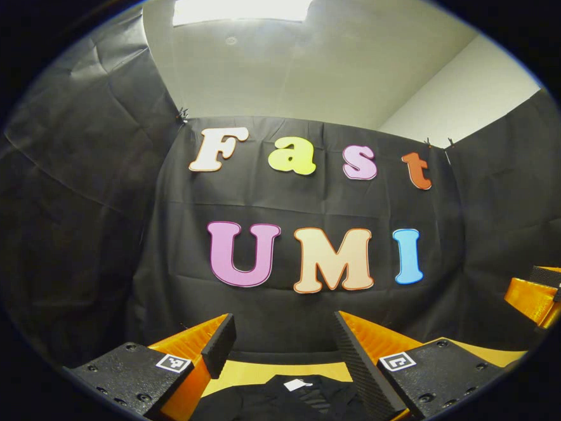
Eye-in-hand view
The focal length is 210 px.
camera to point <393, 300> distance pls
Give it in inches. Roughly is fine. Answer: 26 in
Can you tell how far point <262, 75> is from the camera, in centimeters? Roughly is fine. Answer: 163 cm
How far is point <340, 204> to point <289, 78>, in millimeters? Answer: 1740 mm
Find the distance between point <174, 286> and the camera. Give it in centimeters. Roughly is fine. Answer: 73 cm
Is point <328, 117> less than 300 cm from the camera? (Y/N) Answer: Y
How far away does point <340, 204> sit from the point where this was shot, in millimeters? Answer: 835 mm
